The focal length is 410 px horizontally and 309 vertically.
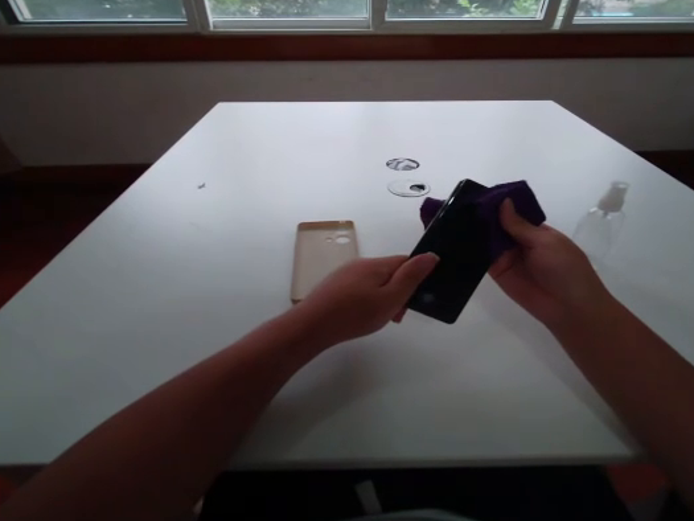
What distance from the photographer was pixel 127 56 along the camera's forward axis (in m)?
1.580

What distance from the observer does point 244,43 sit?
148.1 centimetres

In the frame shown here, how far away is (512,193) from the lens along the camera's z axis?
0.365 meters

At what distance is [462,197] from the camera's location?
36.8 centimetres

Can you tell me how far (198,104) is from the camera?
6.053ft

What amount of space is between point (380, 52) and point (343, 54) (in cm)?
15.9

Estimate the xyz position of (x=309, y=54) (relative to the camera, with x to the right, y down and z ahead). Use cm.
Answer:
(-16.4, -114.8, 154.5)

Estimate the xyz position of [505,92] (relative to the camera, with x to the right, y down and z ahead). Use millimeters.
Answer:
(740, -1022, 1715)

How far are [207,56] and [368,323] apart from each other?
1.814m

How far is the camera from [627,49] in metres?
1.550

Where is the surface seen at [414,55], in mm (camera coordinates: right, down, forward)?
(285, -1149, 1542)

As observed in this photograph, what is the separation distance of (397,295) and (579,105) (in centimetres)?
211.8

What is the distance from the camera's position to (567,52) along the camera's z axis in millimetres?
1531

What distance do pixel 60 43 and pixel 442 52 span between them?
1.579 m

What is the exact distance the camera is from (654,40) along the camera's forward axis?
1.503m

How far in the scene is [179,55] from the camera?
5.115 feet
